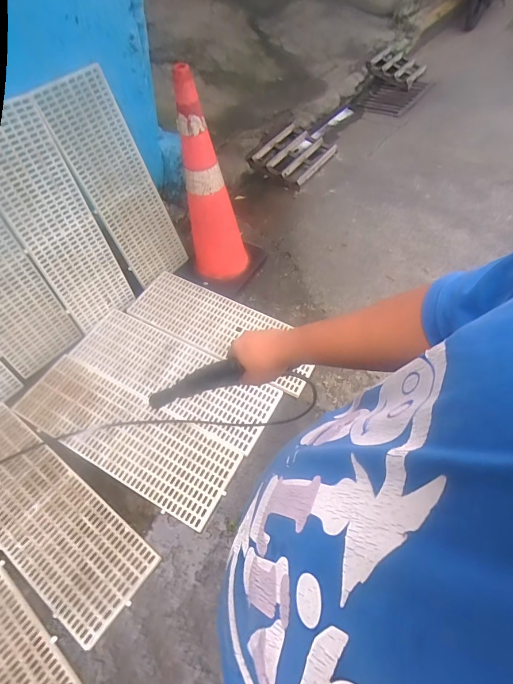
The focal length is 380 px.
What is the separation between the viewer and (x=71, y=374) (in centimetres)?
163.9

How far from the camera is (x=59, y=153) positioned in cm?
149.7

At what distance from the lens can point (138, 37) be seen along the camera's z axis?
1614 mm

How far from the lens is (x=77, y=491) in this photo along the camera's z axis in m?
1.36

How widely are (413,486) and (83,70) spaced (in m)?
1.86

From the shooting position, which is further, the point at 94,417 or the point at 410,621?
the point at 94,417

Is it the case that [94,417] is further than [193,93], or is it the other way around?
[94,417]

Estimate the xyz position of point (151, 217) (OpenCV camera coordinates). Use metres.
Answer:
(-0.523, -0.620, 1.880)

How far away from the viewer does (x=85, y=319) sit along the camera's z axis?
176.1 cm

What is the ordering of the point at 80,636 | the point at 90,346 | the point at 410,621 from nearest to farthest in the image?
the point at 410,621 < the point at 80,636 < the point at 90,346

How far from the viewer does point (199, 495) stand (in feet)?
4.48

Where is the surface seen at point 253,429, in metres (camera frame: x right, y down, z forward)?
(-0.010, 0.340, 1.476)

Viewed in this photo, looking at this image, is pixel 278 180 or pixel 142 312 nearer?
pixel 142 312

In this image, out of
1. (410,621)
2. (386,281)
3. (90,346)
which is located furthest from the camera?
(386,281)

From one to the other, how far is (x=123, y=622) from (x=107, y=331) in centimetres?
113.7

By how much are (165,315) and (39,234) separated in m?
0.61

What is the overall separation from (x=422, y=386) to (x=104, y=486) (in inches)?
55.25

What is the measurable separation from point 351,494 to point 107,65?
193.3cm

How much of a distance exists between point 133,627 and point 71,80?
1.92 m

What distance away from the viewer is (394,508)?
0.646 ft

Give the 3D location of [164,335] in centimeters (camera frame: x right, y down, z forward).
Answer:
(-42.4, -3.1, 174.5)

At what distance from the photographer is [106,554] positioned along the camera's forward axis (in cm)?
124.0

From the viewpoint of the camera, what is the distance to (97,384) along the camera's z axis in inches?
63.48
